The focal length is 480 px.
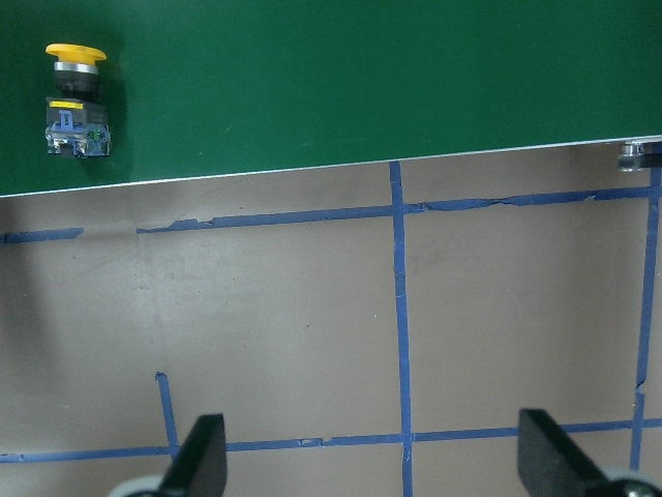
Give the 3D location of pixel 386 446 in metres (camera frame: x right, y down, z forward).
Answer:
(0.055, 0.207, 0.502)

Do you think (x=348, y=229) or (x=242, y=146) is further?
(x=348, y=229)

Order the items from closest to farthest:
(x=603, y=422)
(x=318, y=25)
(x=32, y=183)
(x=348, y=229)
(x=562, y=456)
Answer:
(x=562, y=456)
(x=318, y=25)
(x=32, y=183)
(x=348, y=229)
(x=603, y=422)

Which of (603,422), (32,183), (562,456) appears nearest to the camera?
(562,456)

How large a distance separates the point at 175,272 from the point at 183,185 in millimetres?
85

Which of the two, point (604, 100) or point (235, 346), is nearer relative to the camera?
point (604, 100)

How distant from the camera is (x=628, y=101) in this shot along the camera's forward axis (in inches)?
14.01

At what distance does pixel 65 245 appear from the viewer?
462 mm

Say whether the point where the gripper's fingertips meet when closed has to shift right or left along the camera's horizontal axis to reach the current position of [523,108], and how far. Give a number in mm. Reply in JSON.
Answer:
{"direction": "right", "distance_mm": 130}

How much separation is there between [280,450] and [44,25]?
437mm

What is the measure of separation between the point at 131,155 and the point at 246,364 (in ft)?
0.757

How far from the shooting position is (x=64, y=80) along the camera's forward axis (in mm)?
344

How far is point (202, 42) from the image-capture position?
35.6 centimetres

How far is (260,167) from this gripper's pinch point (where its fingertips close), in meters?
0.251

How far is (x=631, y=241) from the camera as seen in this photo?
45.2 centimetres

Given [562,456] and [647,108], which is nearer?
[562,456]

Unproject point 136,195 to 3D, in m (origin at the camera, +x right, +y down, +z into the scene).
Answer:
(-0.185, -0.050, 0.451)

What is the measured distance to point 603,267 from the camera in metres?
0.458

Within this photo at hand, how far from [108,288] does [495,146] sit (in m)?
0.377

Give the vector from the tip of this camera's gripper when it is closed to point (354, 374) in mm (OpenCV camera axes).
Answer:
(10, 69, 326)

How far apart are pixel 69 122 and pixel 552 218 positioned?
1.352ft

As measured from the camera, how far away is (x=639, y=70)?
0.353 metres

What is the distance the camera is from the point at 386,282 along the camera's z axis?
46.5 centimetres

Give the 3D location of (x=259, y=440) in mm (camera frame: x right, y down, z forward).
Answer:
(-77, 201, 503)

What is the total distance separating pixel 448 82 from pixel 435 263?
0.566 ft

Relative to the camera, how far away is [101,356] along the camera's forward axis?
48.5 cm

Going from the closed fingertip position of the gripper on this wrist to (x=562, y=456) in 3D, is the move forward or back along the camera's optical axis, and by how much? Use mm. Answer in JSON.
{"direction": "back", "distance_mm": 43}
